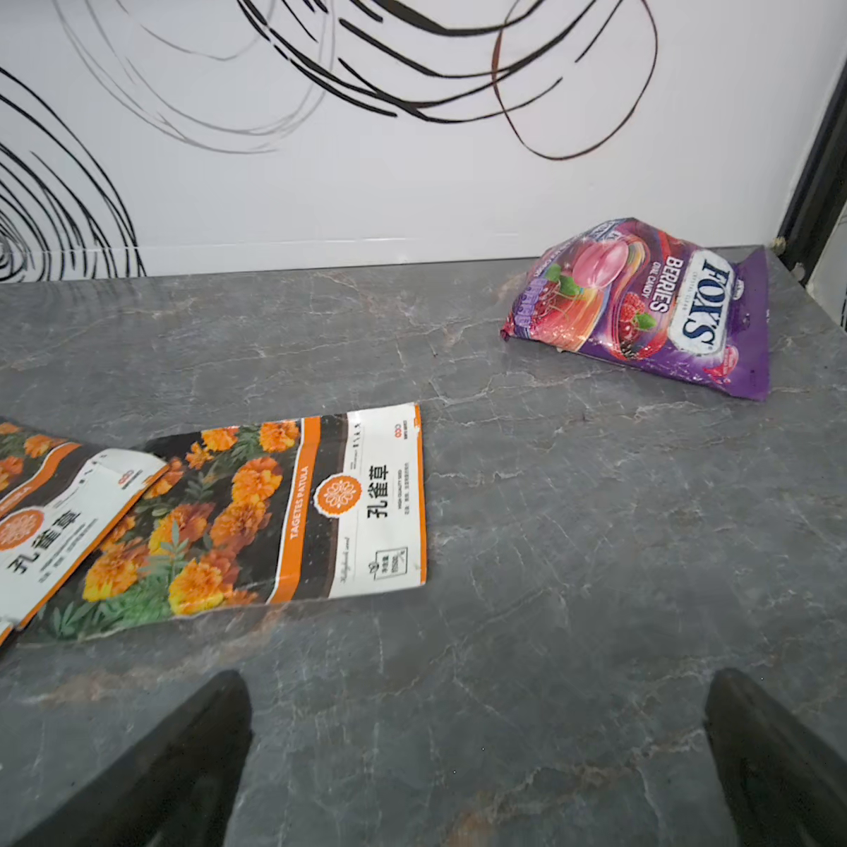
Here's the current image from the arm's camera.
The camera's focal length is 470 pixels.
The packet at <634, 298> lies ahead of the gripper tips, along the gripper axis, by 25 cm.
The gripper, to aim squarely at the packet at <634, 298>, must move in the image up.
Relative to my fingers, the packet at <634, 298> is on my right.
